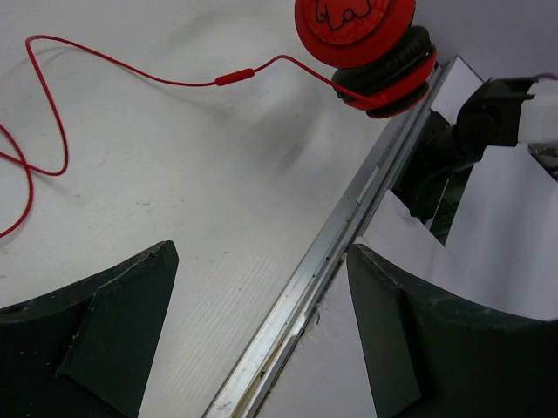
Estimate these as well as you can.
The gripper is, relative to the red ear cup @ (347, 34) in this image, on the left.
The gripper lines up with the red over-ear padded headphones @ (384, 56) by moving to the right.
